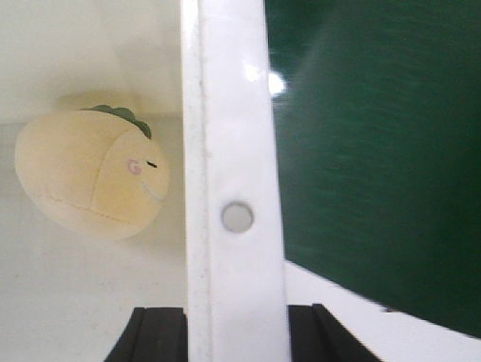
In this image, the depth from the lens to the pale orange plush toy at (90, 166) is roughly 26 centimetres.
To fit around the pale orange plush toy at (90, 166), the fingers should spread 9 centimetres.
